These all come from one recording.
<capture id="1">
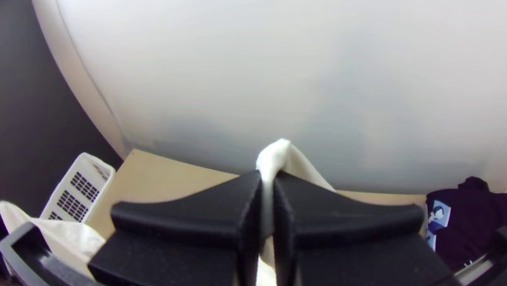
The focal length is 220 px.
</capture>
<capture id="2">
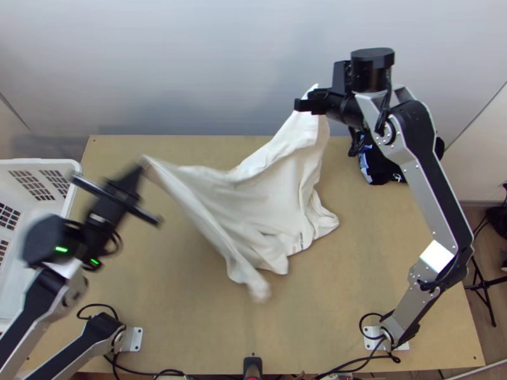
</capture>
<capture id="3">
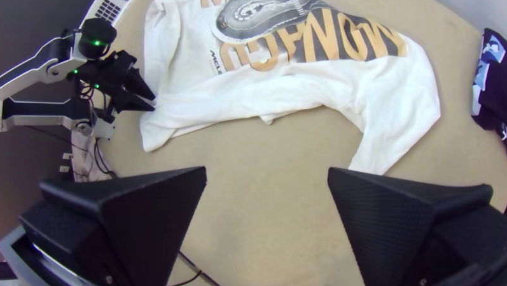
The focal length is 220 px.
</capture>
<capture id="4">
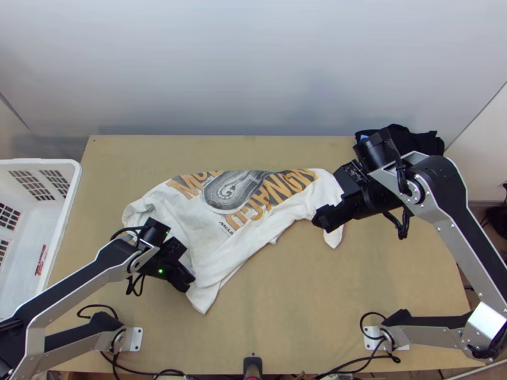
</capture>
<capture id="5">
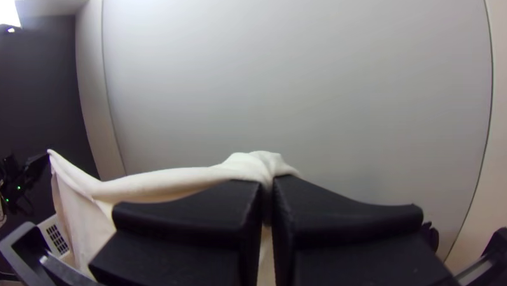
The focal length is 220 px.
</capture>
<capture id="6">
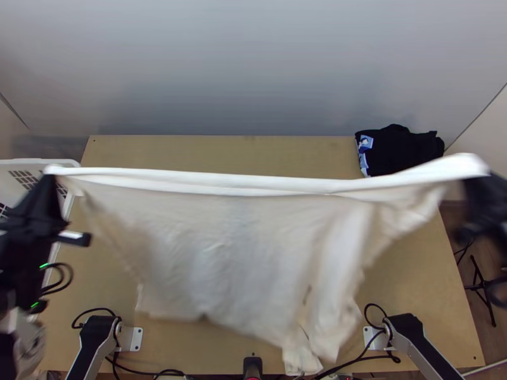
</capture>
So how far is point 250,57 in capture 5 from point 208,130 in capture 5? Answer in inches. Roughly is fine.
13 inches

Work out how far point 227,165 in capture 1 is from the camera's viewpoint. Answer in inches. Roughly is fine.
34 inches

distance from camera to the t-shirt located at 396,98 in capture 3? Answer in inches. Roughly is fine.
10 inches

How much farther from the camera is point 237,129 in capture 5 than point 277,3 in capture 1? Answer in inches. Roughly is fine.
19 inches

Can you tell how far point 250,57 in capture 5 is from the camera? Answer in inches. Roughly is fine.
27 inches

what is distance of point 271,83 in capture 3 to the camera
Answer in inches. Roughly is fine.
14 inches

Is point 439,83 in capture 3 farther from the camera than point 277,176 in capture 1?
yep

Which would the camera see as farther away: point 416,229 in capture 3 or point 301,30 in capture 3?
point 301,30 in capture 3

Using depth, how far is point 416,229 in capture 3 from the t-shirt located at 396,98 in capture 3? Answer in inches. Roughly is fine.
11 inches

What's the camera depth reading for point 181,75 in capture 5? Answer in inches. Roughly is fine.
33 inches

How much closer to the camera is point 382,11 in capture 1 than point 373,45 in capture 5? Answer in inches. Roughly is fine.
10 inches

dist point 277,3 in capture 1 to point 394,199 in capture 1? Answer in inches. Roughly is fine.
19 inches

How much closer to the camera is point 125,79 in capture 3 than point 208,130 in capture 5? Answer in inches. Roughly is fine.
19 inches

